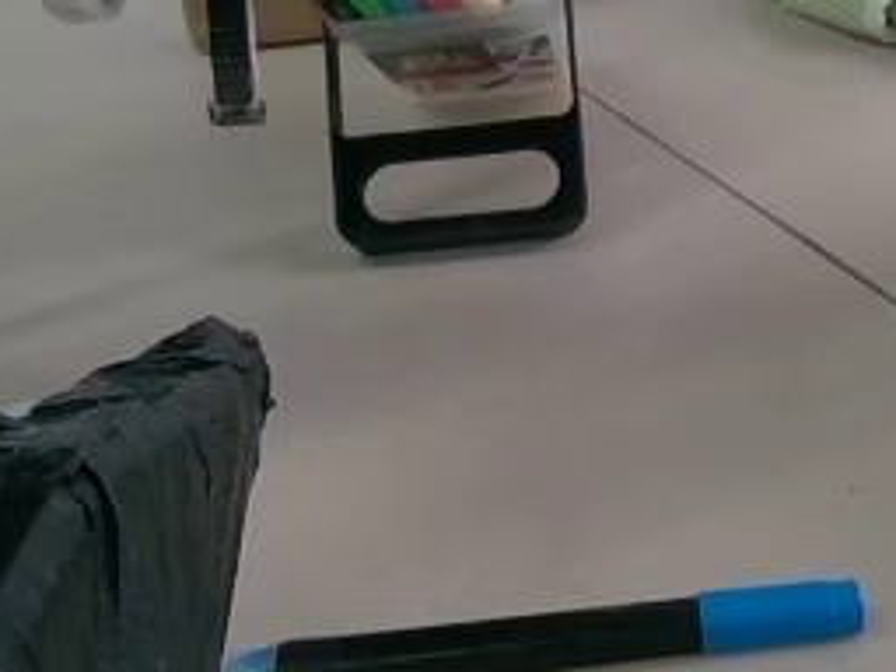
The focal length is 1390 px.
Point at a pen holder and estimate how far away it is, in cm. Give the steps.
Position in the image: (481, 71)
Endpoints: (329, 99), (576, 70)
Size in pixels = √((576 − 329)² + (99 − 70)²) = 249 px
Actual size ≈ 8.2 cm
Distance from the camera = focal length × actual size ÷ size in pixels = 1390 × 8.2 ÷ 249 = 45.8 cm
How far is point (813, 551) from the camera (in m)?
0.299
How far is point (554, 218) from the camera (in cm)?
43.2
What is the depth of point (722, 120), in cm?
50.9
